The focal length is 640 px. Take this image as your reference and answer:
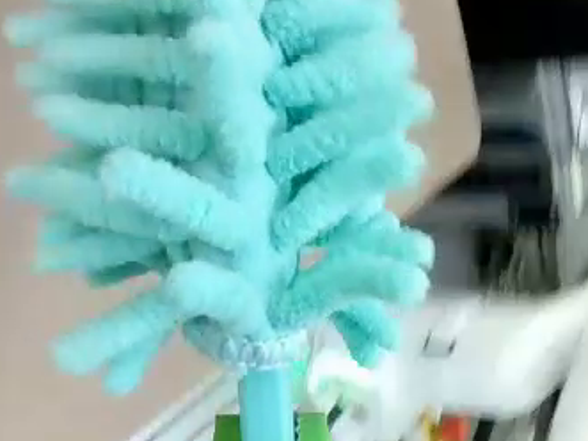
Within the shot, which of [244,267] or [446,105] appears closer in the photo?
[244,267]

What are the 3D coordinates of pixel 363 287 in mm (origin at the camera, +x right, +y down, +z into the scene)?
(11, 10, 101)

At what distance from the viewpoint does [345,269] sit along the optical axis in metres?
0.102

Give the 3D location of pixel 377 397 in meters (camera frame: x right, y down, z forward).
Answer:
(0.087, 0.181, 0.640)

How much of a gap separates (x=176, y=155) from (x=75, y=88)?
25mm

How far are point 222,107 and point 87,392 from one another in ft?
0.979

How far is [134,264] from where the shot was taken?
112 mm

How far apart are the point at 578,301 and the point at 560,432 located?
0.121 meters

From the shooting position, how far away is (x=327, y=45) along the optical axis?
0.351 feet

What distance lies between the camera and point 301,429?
0.126 meters

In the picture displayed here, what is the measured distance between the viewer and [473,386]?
57.7cm

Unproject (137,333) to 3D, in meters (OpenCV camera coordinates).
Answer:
(-0.025, 0.018, 0.099)

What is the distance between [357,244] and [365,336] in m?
0.019

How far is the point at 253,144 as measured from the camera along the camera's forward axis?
0.099 meters

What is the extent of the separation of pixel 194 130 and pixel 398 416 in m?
0.606

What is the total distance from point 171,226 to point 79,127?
0.022 meters

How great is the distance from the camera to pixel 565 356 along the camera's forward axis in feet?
1.741

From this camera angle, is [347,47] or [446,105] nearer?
[347,47]

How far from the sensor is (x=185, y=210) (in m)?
0.092

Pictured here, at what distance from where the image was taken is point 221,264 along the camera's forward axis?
100mm
